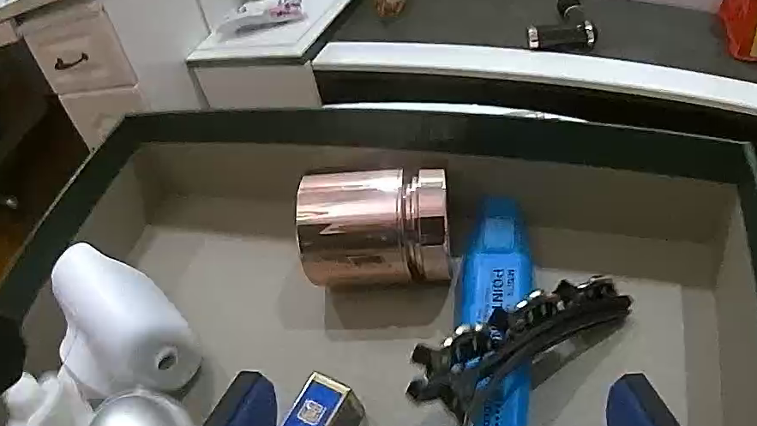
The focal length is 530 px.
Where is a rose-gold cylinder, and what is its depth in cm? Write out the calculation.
Location: (364, 227)
Opposite edges: (296, 231), (447, 223)
Size in pixels = sqrt((447 - 296)^2 + (231 - 223)^2) = 151 px
True size ≈ 5.3 cm
Depth = focal length * true size / size in pixels = 530 * 5.3 / 151 = 18.6 cm
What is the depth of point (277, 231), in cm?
23.4
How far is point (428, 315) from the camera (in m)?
0.20
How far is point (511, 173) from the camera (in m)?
0.20
